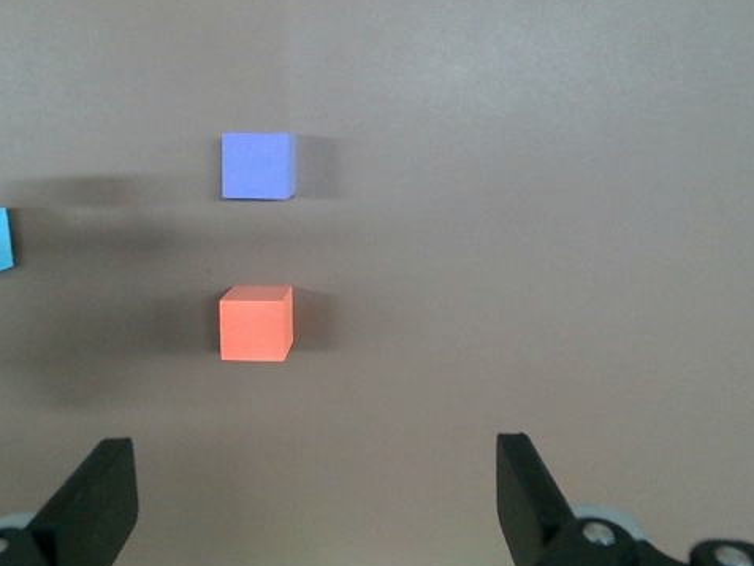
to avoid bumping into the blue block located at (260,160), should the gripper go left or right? right
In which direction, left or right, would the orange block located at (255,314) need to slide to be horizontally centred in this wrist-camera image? right
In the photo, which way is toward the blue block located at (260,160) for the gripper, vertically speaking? up
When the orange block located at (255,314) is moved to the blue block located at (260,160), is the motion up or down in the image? up
